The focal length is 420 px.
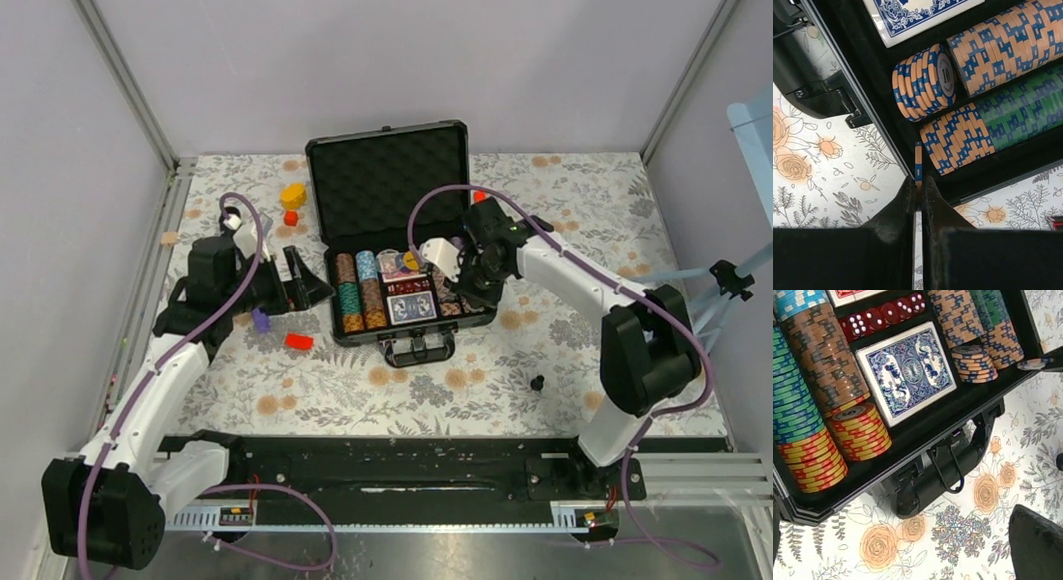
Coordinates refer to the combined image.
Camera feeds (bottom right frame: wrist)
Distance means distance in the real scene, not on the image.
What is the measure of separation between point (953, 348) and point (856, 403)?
123mm

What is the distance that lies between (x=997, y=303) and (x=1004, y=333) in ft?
0.092

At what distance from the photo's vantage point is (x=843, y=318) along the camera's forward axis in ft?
1.058

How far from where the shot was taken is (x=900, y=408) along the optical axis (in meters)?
0.346

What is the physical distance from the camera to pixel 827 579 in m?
0.317

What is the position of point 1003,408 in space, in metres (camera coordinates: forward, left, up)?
(0.406, -0.081, 0.025)

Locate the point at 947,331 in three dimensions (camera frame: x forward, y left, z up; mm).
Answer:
(386, -26, 94)

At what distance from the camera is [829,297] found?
0.316 meters

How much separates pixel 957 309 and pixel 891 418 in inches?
4.73

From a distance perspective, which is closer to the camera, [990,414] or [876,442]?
[876,442]

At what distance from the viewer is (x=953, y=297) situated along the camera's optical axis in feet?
1.234

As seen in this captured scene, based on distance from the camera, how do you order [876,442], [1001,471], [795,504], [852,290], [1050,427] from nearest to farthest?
1. [795,504]
2. [876,442]
3. [852,290]
4. [1001,471]
5. [1050,427]

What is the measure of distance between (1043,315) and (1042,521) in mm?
480

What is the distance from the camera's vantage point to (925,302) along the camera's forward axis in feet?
1.250

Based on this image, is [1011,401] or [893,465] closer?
[893,465]

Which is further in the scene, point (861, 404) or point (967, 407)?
point (967, 407)

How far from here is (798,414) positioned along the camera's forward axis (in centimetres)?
26.5

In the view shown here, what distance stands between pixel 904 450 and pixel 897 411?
3.9cm

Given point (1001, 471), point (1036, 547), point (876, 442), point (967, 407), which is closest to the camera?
point (1036, 547)

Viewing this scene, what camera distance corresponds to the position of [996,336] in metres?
0.414

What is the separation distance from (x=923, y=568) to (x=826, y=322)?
9.15 inches

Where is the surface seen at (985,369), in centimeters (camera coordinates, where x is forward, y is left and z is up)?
(39.4, -6.2, 6.0)

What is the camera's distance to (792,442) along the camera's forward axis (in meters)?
0.265
